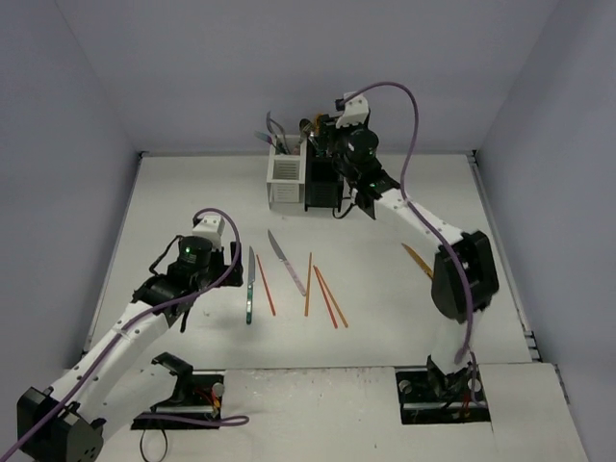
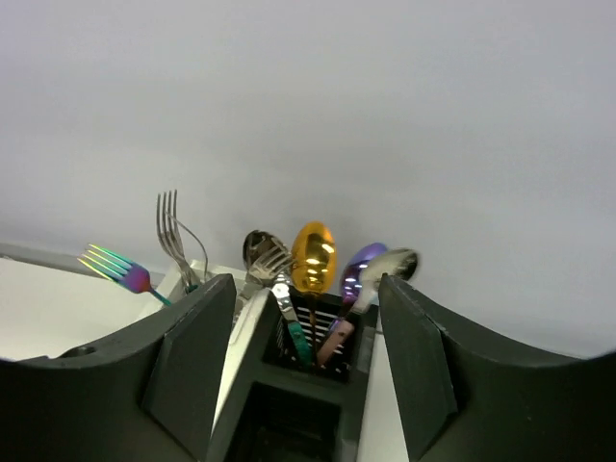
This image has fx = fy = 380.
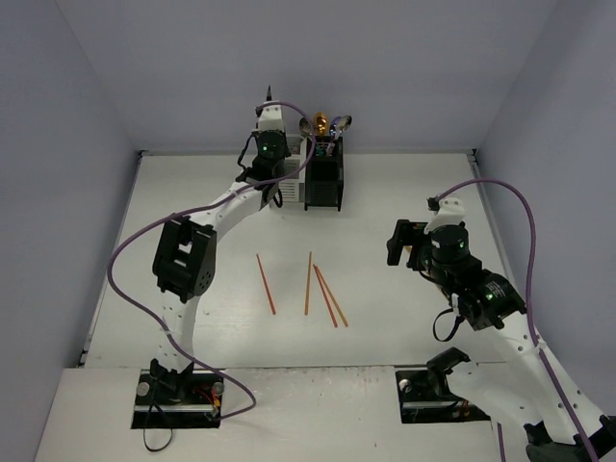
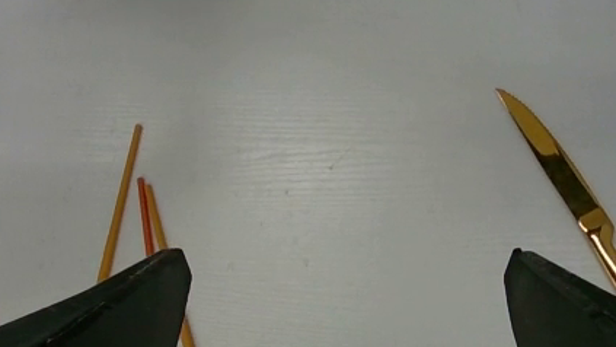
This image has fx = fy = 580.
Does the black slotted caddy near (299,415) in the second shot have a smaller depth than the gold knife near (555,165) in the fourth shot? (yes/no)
yes
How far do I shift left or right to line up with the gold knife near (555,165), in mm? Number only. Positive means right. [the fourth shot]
+138
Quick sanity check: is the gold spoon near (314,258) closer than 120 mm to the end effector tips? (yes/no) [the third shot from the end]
no
